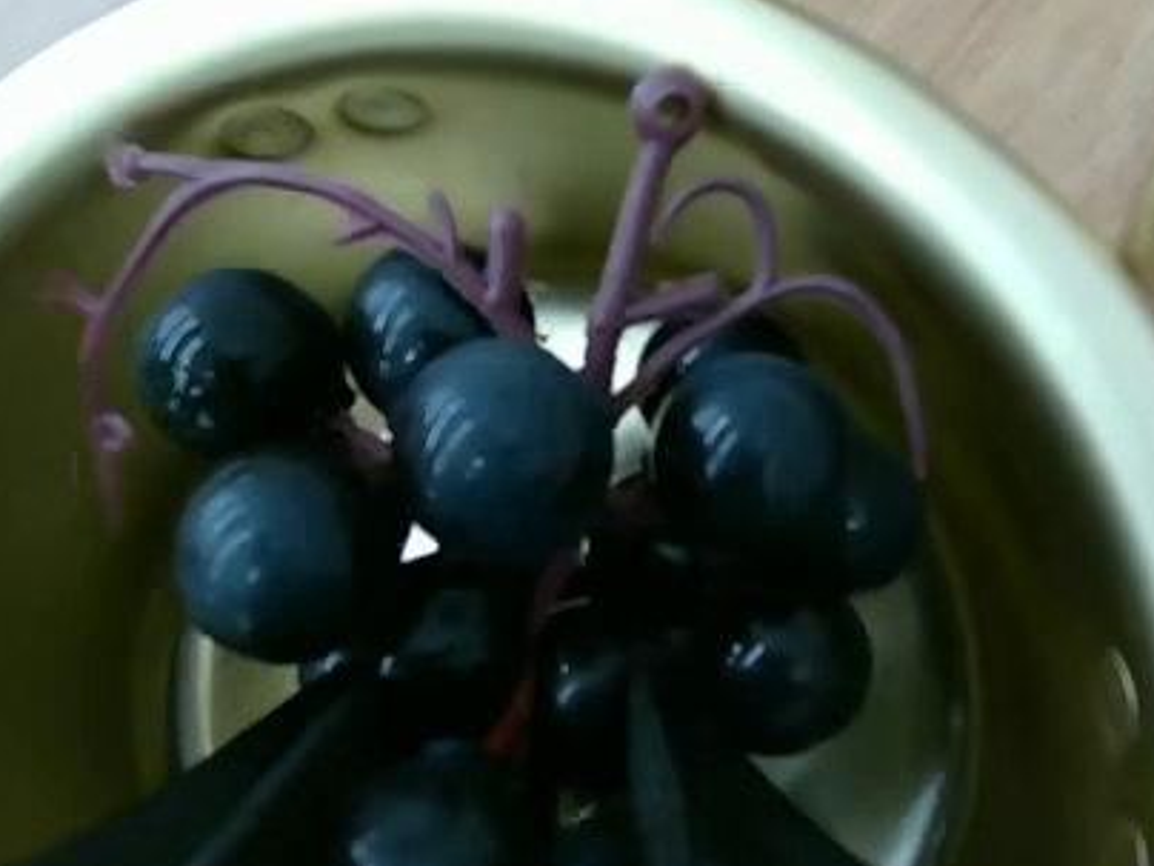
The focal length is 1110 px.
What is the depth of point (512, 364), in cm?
9.9
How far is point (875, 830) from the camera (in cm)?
14.9
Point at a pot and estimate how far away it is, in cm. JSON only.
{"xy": [1144, 664], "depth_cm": 8.7}
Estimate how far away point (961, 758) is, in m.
0.144
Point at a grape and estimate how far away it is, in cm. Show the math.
Position in the image: (512, 553)
Edge pixels: (502, 338), (502, 573)
Size in pixels = 573 - 338 = 235 px
Actual size ≈ 2.1 cm
Distance from the camera = focal length · actual size / size in pixels = 1110 · 2.1 / 235 = 9.9 cm
